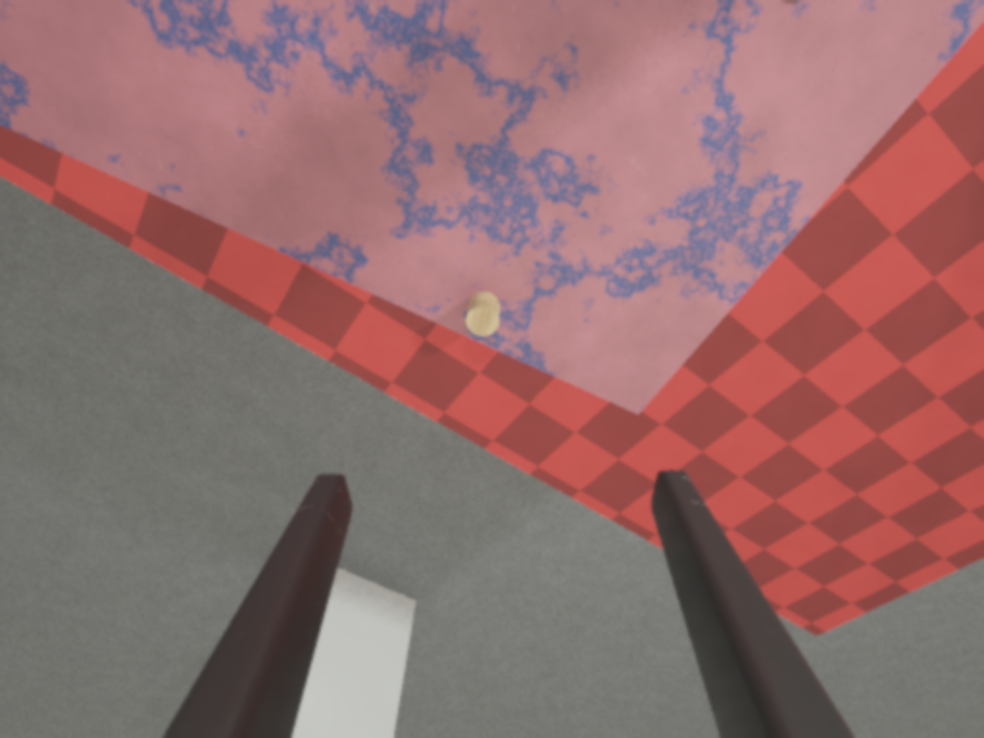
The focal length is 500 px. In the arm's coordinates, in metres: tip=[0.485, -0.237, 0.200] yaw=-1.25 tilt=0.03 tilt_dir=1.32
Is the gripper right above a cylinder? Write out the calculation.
Cylinder: at (483, 314)
Where the gripper would land: (505, 202)
Gap right in the image: about -0.016 m
Gap up in the image: about -0.074 m
Image right, in the arm's axes = (cos(yaw), sin(yaw)) = (cos(-1.25), sin(-1.25)) = (0.315, -0.949)
Image up, in the arm's axes = (-sin(yaw), cos(yaw)) = (0.949, 0.315)
Move = gap right * image right + gap up * image up = -0.016 * (0.315, -0.949) + (-0.074) * (0.949, 0.315) = (-0.075, -0.008) m
Goal = tip + move = (0.485, -0.237) + (-0.075, -0.008) = (0.410, -0.245) m
Length of the move = sqrt((-0.075)^2 + (-0.008)^2) = 0.075 m
Lined up (within 0.02 m)? 0.075 >= 0.02, so no
